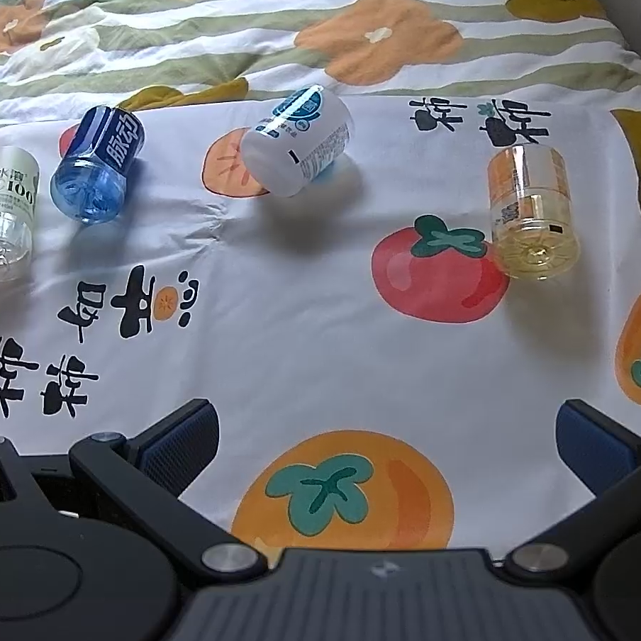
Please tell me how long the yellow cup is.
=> about 9.6 cm
